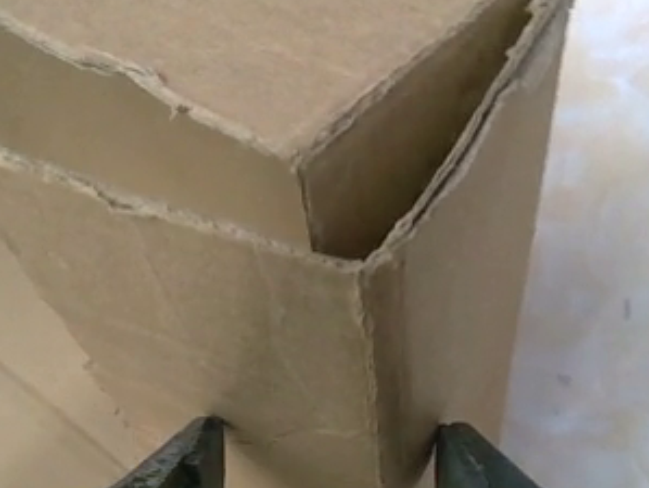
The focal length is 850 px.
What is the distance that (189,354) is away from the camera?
0.453 ft

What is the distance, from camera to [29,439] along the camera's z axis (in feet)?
1.02

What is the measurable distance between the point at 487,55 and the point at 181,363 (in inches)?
2.73

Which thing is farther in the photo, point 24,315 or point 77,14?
point 24,315

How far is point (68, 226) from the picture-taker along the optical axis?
0.13m

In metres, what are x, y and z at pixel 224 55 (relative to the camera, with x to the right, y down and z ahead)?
(-0.013, -0.024, 0.111)

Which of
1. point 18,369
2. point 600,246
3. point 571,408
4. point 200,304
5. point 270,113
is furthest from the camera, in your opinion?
point 18,369

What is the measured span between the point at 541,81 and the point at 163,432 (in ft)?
0.33

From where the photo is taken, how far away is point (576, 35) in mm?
317

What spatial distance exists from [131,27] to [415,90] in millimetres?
39

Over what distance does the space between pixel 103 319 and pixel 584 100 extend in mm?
212

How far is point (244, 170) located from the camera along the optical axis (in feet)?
0.34

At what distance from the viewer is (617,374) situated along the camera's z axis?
0.26 metres

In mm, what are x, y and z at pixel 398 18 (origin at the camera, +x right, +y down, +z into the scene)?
(10, -29, 113)

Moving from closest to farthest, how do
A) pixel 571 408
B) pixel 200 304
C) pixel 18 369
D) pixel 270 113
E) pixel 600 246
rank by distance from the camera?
pixel 270 113 < pixel 200 304 < pixel 571 408 < pixel 600 246 < pixel 18 369

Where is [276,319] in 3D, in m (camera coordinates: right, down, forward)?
(-0.006, 0.010, 0.115)

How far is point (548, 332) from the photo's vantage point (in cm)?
27.2

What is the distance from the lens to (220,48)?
112 millimetres

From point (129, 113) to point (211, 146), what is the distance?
1.7 centimetres

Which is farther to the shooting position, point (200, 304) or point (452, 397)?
point (452, 397)

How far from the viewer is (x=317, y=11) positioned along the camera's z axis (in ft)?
0.38

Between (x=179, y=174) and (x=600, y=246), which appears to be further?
(x=600, y=246)
